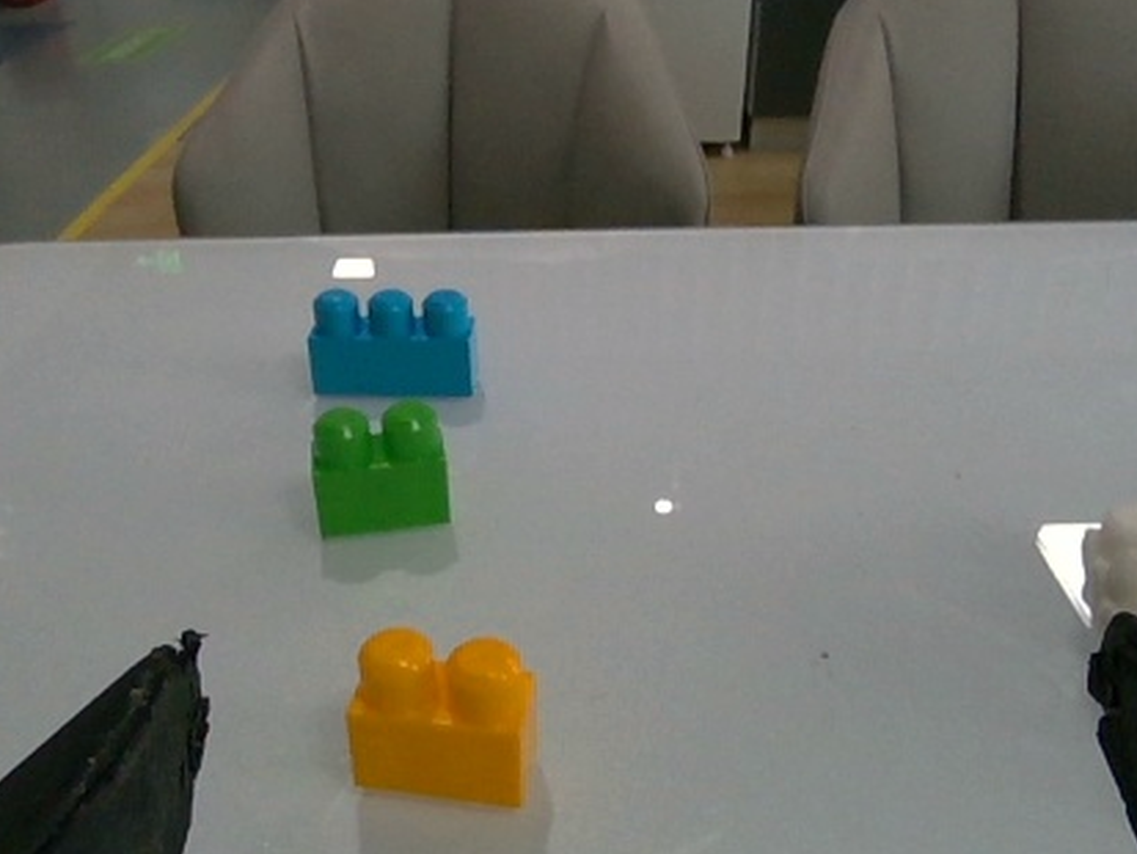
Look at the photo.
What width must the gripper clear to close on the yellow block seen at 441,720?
Looks like 66 millimetres.
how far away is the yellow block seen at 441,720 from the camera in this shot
The camera is 382 millimetres from the yellow block seen at 441,720.
